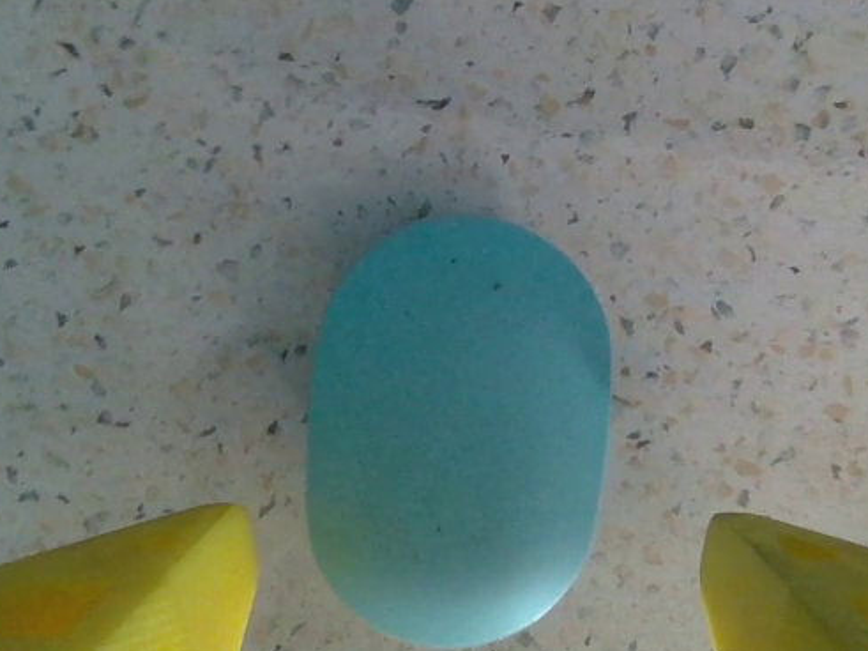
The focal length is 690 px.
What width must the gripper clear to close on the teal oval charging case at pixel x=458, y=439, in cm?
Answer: ~4.0 centimetres
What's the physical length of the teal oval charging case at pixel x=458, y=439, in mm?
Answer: ~59 millimetres
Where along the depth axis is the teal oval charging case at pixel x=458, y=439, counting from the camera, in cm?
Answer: ~9.1 centimetres
